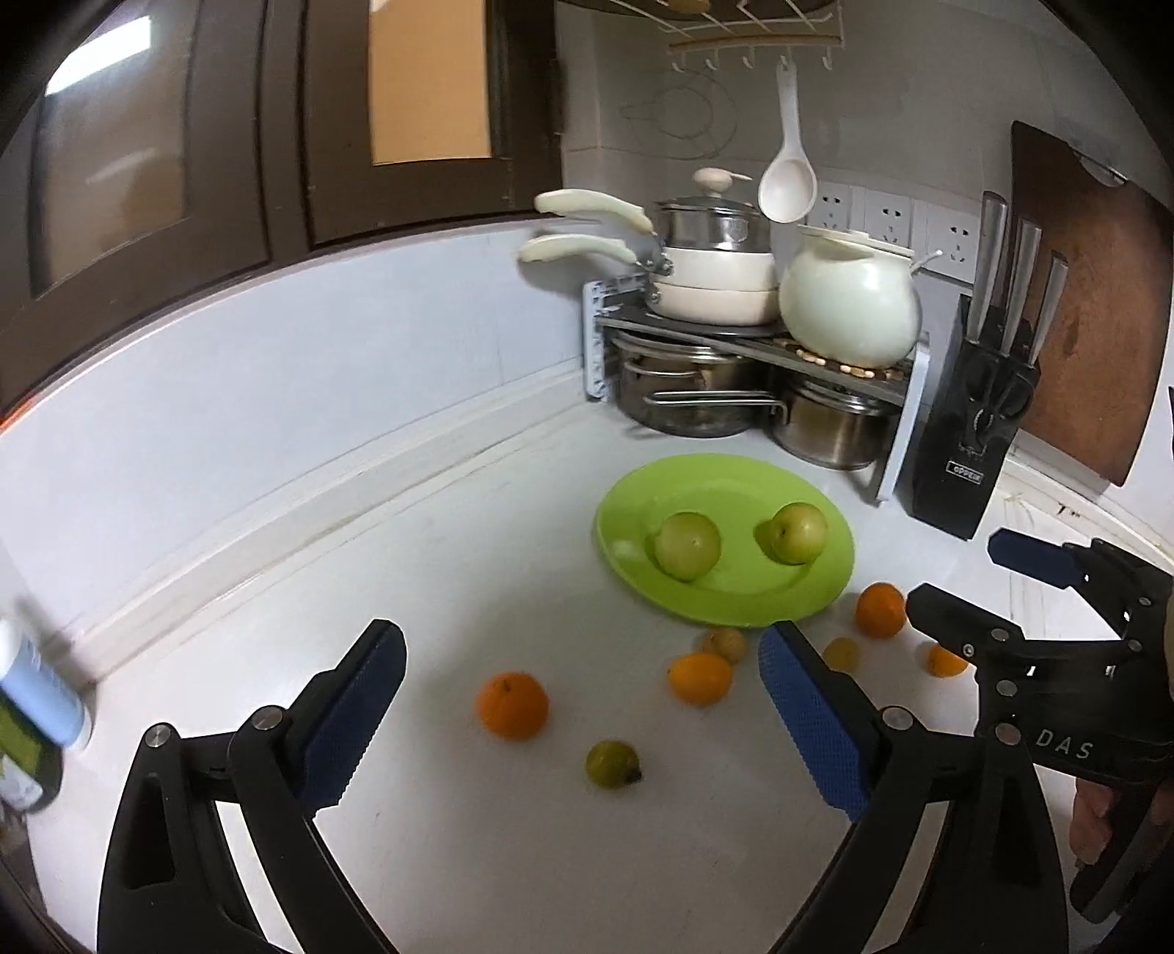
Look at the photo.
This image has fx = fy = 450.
Identify the smaller object in real life: the white ceramic pot near (850, 303) or the green apple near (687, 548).
=> The green apple.
Which direction, right or left, would a robot push the black knife block near (955, 478) to get it to the lime-green plate near (739, 494)?
=> Left.
Along the horizontal axis of the image, is the black knife block near (955, 478) left or right of the green apple?
=> Right.
